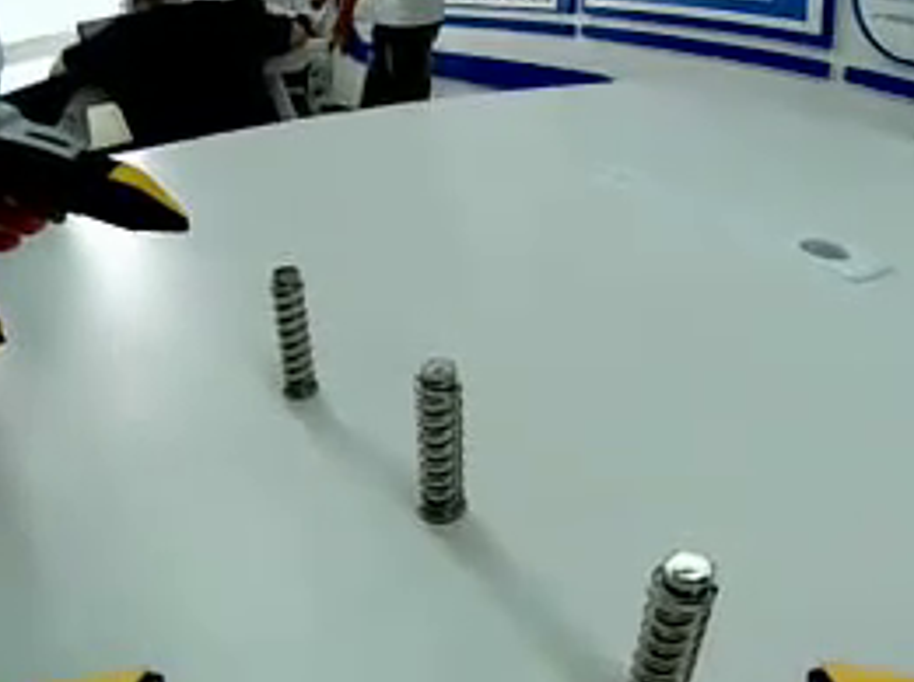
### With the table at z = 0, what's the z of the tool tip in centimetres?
The fingertips are 6.0 centimetres off the table.

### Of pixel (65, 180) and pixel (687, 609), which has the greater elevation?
Of pixel (65, 180) and pixel (687, 609), pixel (65, 180) is higher.

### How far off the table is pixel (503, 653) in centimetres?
Relative to the table, the height of pixel (503, 653) is 0.0 centimetres.

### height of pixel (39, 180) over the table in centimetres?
Relative to the table, the height of pixel (39, 180) is 10.3 centimetres.

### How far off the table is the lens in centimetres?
The camera is 17.2 centimetres above the table.

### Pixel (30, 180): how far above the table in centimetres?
Measured up from the table, pixel (30, 180) is at 10.3 centimetres.

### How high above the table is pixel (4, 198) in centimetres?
Measured up from the table, pixel (4, 198) is at 9.5 centimetres.

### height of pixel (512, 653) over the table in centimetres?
Measured up from the table, pixel (512, 653) is at 0.0 centimetres.

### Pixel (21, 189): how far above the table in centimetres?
Relative to the table, the height of pixel (21, 189) is 9.9 centimetres.

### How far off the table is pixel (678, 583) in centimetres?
Measured up from the table, pixel (678, 583) is at 5.7 centimetres.

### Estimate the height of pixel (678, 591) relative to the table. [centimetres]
Relative to the table, the height of pixel (678, 591) is 5.5 centimetres.

